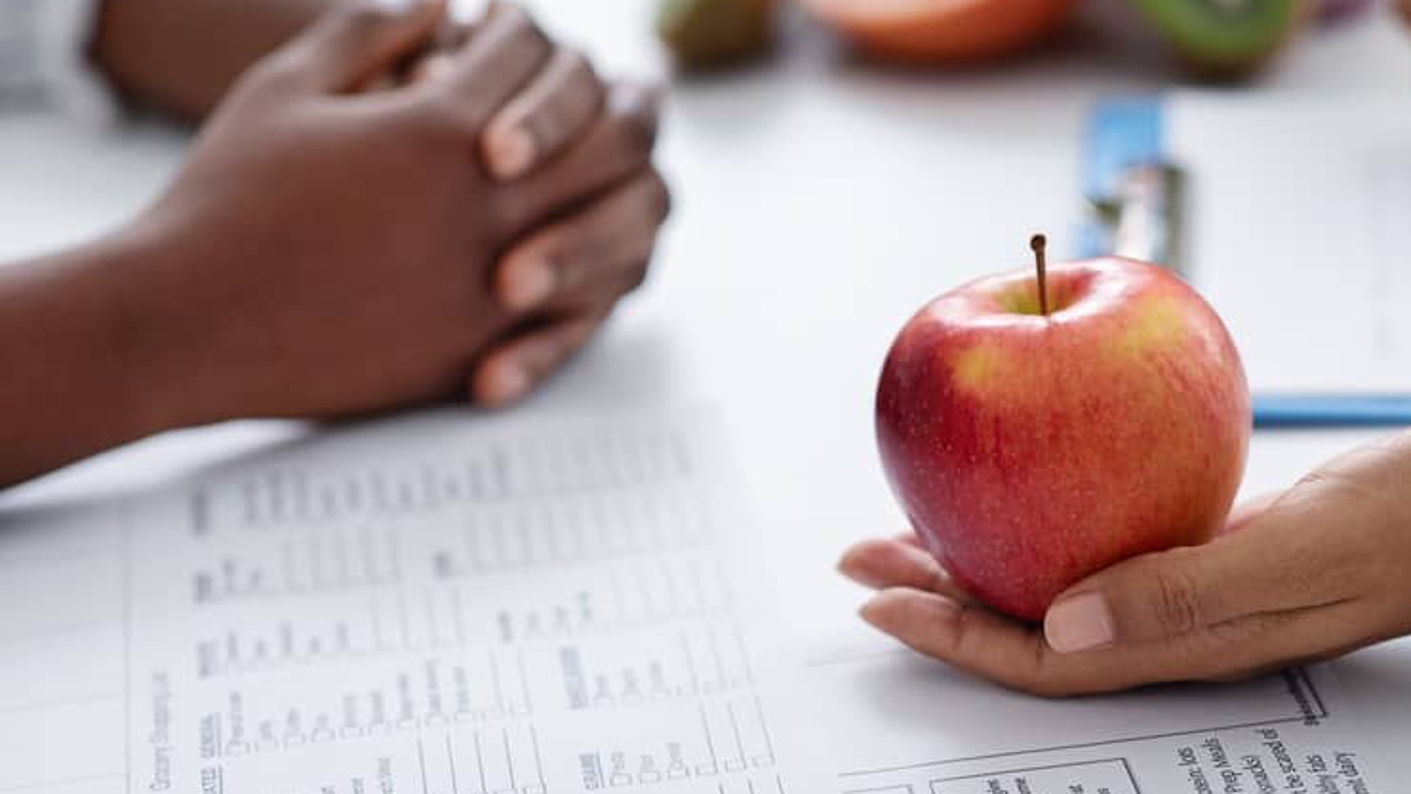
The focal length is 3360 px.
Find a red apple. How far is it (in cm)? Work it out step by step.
Location: (1061, 427)
Endpoints: (894, 484), (1240, 362)
Size in the image = √((1240 - 894)² + (484 - 362)²) = 367 px
True size ≈ 7.4 cm
Distance = focal length · true size / size in the image = 3360 · 7.4 / 367 = 67.7 cm
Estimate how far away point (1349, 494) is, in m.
0.685
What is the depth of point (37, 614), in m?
0.733
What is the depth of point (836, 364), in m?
0.823
